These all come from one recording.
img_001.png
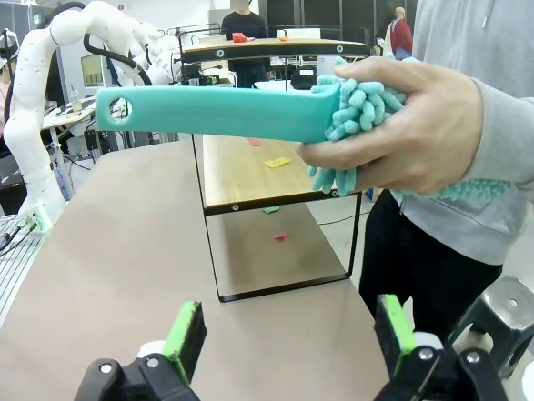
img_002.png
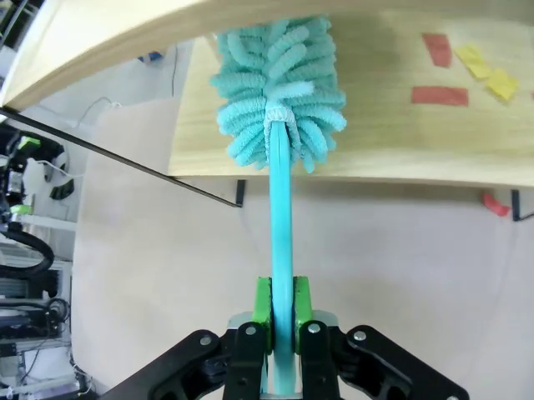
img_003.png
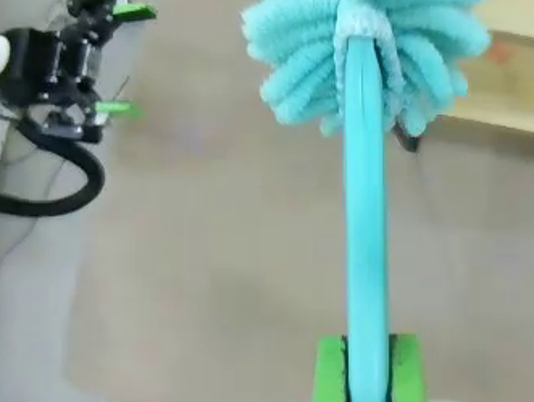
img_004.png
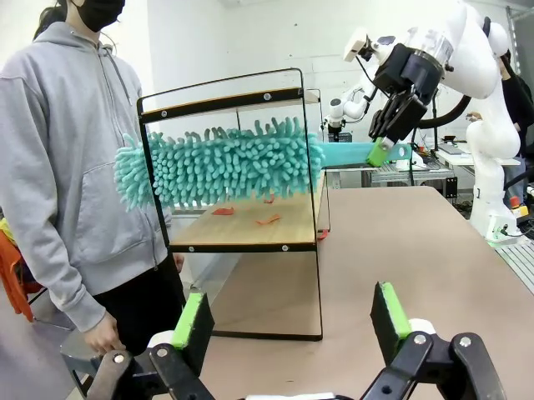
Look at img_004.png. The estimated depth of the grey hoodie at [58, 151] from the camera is 459 mm.
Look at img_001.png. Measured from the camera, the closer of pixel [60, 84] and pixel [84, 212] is pixel [84, 212].
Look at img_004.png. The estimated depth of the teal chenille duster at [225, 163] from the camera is 372 mm.
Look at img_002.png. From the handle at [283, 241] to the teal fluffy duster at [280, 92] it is 65 mm.
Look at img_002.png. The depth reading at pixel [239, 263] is 425 mm.
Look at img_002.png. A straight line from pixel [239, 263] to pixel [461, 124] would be 332 mm long.
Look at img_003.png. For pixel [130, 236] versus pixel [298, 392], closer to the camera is pixel [298, 392].
